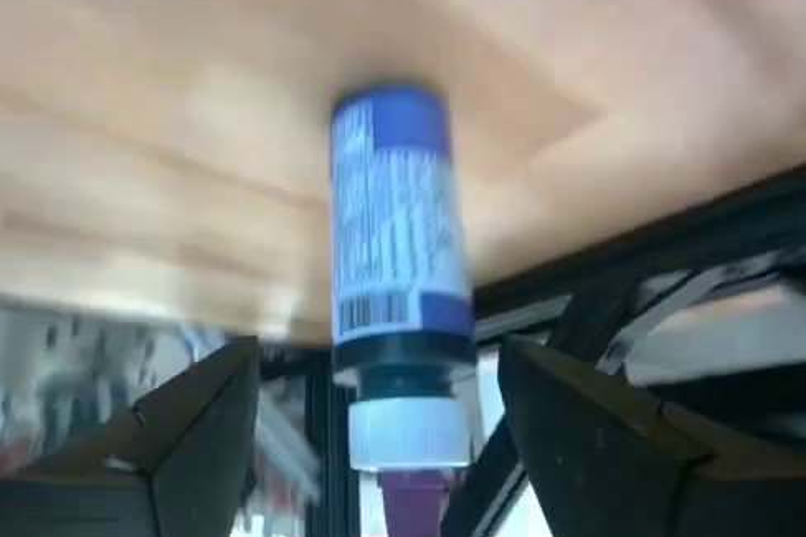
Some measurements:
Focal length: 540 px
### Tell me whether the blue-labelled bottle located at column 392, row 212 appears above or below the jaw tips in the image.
Above.

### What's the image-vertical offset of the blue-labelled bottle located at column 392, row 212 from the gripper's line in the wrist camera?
Up by 2.3 cm.

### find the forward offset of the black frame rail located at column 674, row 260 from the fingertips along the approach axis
Approx. 11.0 cm.

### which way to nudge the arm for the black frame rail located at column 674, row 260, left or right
Right.

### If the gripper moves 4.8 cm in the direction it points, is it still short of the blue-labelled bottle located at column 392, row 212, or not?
No.

